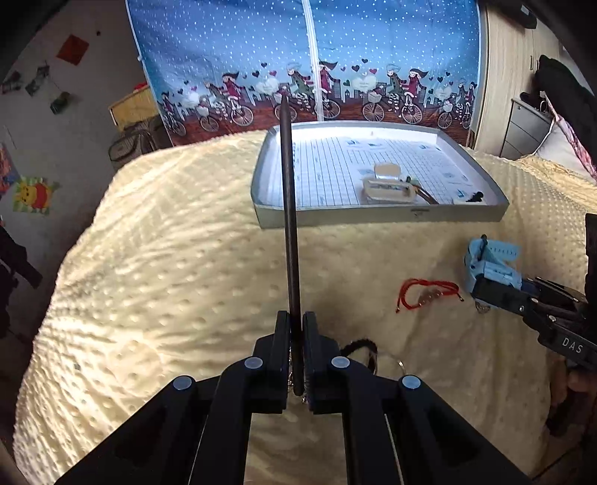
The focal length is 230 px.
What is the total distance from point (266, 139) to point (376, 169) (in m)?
0.205

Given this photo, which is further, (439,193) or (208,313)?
(439,193)

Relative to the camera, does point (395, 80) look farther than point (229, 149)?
Yes

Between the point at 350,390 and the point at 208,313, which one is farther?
the point at 208,313

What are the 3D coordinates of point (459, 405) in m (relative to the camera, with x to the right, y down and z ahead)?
(0.125, 0.111, 0.115)

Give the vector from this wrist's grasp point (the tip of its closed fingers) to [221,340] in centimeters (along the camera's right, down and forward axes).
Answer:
(-5.6, 2.7, 3.3)

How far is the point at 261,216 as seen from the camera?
243mm

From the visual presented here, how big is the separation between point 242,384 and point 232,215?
0.223 m

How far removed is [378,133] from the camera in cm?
37.6

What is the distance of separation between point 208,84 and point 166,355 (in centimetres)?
103.2

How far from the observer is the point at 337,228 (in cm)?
24.4

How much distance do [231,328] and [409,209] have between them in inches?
8.40

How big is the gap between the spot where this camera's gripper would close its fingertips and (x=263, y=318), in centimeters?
5.5

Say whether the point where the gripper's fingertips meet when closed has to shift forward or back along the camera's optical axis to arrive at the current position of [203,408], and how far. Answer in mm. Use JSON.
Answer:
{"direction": "back", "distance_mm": 67}

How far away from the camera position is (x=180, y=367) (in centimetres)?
14.7

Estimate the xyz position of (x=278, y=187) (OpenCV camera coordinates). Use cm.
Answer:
(-2.3, -10.0, 30.3)

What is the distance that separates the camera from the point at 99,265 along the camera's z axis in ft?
0.889

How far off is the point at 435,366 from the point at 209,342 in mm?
182

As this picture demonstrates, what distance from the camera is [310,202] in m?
0.280

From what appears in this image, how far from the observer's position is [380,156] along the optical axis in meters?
0.336

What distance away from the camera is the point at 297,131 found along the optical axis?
385 millimetres

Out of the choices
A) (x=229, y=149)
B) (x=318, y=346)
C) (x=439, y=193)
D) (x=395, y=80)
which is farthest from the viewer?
(x=395, y=80)

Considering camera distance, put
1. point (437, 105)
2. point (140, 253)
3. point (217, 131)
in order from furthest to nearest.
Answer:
point (217, 131) → point (437, 105) → point (140, 253)

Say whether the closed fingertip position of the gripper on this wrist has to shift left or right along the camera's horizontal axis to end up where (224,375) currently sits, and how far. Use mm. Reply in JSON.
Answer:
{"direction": "left", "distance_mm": 25}

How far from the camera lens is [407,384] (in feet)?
0.208

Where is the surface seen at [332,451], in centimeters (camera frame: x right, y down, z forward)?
(2.5, 12.5, 11.0)

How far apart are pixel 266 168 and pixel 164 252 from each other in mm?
190
